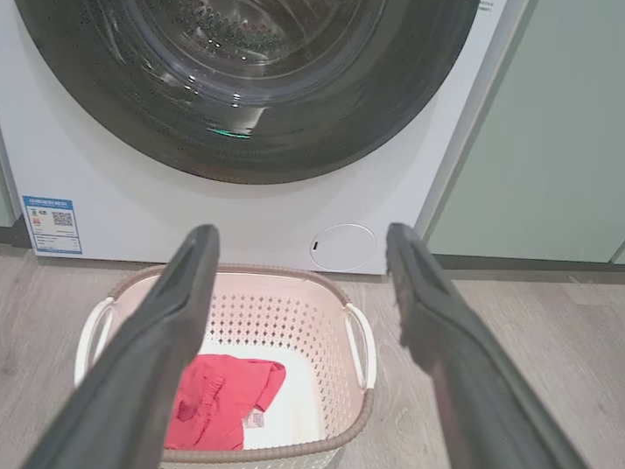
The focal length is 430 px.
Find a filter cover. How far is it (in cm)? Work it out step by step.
Position in the image: (345, 247)
Opposite edges: (311, 247), (375, 247)
Size in the image = 375 - 311 = 64 px
Physical size ~ 10.8 cm
Depth = focal length * physical size / size in the image = 430 * 10.8 / 64 = 72.6 cm
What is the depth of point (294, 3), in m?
0.51
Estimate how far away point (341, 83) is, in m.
0.52
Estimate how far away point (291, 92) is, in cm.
54.2
